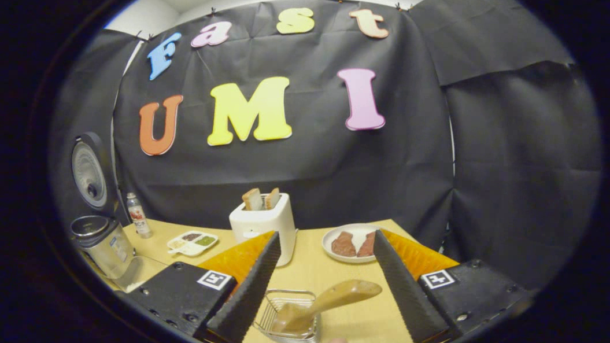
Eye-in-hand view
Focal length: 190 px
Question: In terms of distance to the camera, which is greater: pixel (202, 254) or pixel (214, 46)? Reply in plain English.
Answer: It's pixel (214, 46).

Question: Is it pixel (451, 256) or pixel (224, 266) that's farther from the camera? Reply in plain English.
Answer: Pixel (451, 256) is the more distant one.

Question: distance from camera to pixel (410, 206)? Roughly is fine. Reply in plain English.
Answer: 735mm from the camera.

